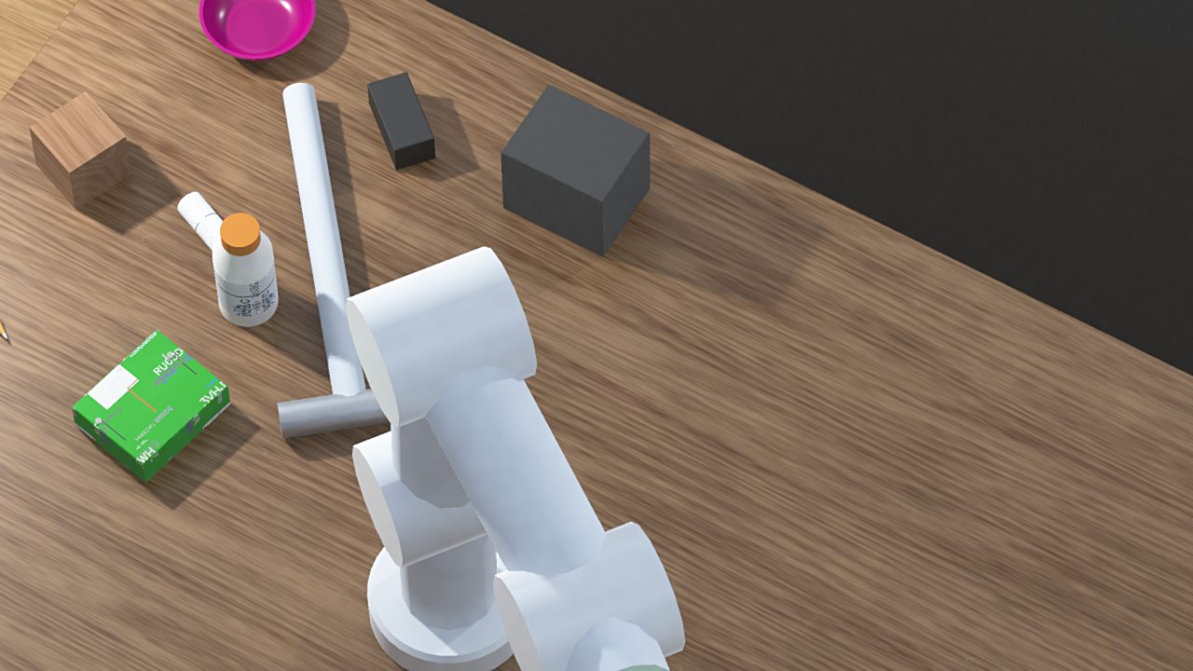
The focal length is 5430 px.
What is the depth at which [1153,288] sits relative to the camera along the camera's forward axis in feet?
15.626

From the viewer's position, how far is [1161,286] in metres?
4.753

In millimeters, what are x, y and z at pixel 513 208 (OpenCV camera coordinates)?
(-64, -98, 4174)

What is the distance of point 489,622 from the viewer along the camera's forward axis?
3.960 m

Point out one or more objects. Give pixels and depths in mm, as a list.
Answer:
- bottle (244,271): 4067 mm

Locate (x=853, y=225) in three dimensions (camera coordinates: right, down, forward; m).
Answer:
(0.197, -0.084, 4.172)

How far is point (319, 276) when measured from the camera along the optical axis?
13.540ft

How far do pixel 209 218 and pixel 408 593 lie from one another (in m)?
0.387

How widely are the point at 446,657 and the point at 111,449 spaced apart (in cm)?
31.8

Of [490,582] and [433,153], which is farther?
[433,153]

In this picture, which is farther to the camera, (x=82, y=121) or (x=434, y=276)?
(x=82, y=121)

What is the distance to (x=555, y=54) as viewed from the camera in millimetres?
5007

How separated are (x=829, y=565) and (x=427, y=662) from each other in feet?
1.021

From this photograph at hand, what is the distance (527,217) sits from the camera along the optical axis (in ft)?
13.690

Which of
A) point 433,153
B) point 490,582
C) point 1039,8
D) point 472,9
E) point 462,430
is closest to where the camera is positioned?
point 462,430

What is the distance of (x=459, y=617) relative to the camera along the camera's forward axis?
394.3 cm

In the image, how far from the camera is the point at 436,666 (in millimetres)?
3954

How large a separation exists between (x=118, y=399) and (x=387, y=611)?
27.6 cm
